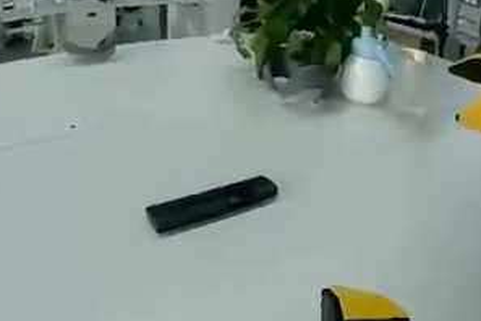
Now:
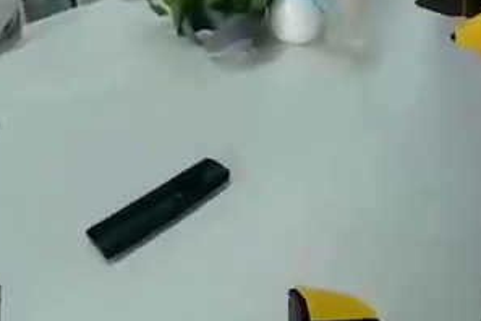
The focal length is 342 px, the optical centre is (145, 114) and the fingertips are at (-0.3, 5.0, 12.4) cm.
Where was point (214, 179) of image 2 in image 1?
[264, 192]
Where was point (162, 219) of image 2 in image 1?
[213, 213]
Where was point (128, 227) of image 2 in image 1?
[183, 213]
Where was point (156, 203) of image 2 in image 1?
[210, 200]
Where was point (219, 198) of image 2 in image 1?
[266, 208]
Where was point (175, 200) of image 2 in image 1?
[227, 201]
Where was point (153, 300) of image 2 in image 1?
[190, 274]
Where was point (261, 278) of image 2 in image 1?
[289, 276]
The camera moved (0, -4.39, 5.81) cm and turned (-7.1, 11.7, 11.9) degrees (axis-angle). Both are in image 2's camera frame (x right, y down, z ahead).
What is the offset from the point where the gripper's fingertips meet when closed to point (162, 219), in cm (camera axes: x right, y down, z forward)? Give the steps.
Same point in image 1: (213, 213)
Lens distortion: small
Corrected for the turn = (213, 213) rotated by (7.1, -11.7, -11.9) degrees = (156, 159)
Parallax in y = 159 - 219 = -60 px
Pixels from centre = 159 - 114 = 45 px
Depth = (focal length * move down - pixels from centre * move ahead) / parallax = (342 * (-4.39) - 45 * 5.81) / (-60) = (-1501.38 - 261.45) / (-60) = -1762.83 / (-60) = 29.4 cm
Right of the camera ~ 1.5 cm
Down from the camera ~ 9.3 cm
Offset = (right, down, depth) - fingertips = (1.5, 9.3, 29.4) - (-0.3, 5.0, 12.4) = (1.8, 4.3, 17.0) cm
If I closed now, would that point be between the fingertips? no
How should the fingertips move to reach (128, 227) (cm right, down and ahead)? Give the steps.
Same point in image 1: (183, 213)
Lens distortion: small
Corrected for the turn = (183, 213) rotated by (7.1, -11.7, -11.9) degrees = (128, 166)
Parallax in y = 166 - 227 = -61 px
Pixels from centre = 166 - 114 = 52 px
Depth = (focal length * move down - pixels from centre * move ahead) / parallax = (342 * (-4.39) - 52 * 5.81) / (-61) = (-1501.38 - 302.12) / (-61) = -1803.5 / (-61) = 29.6 cm
Right of the camera ~ -1.5 cm
Down from the camera ~ 10.2 cm
Offset = (right, down, depth) - fingertips = (-1.5, 10.2, 29.6) - (-0.3, 5.0, 12.4) = (-1.2, 5.2, 17.2) cm
If I closed now, would that point be between the fingertips? no
